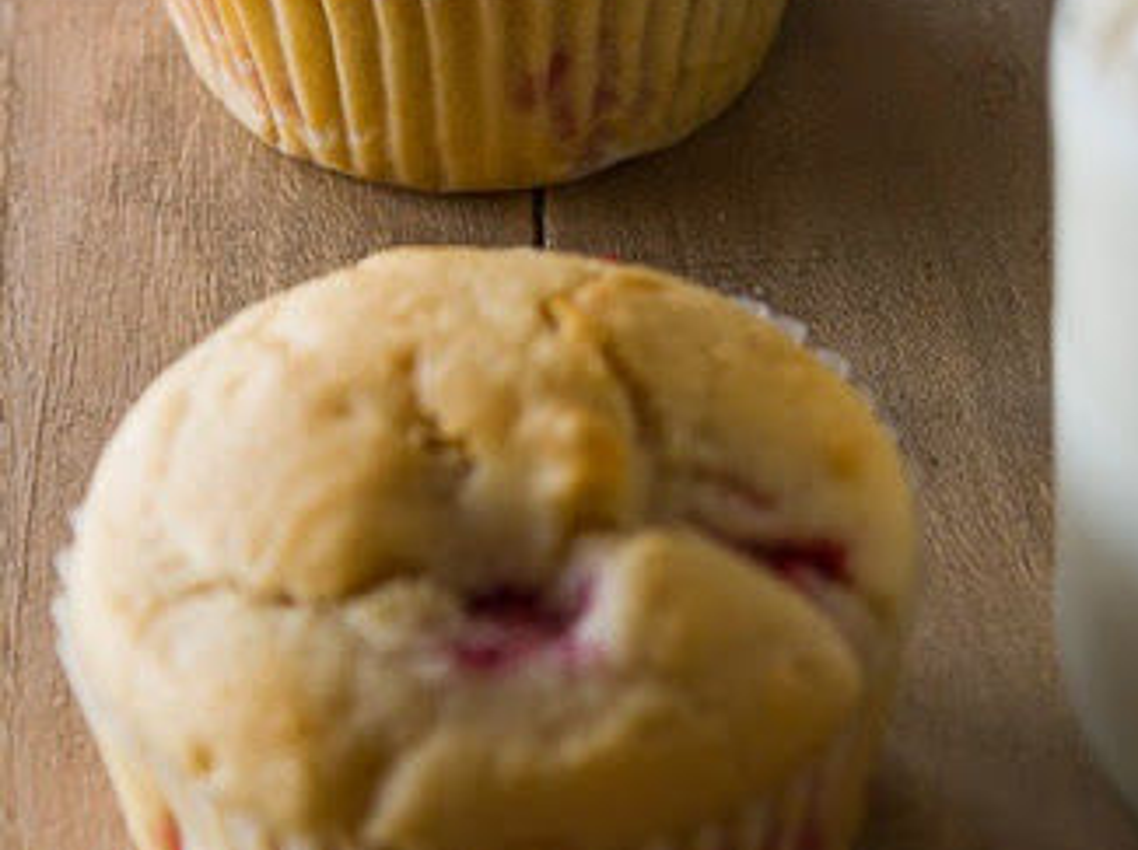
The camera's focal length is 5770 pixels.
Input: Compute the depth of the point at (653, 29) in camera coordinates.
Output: 58.4 cm.
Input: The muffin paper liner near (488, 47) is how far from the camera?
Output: 57.6 cm.
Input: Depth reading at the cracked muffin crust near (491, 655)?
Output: 47.5 cm.
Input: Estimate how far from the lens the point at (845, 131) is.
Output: 59.9 cm.
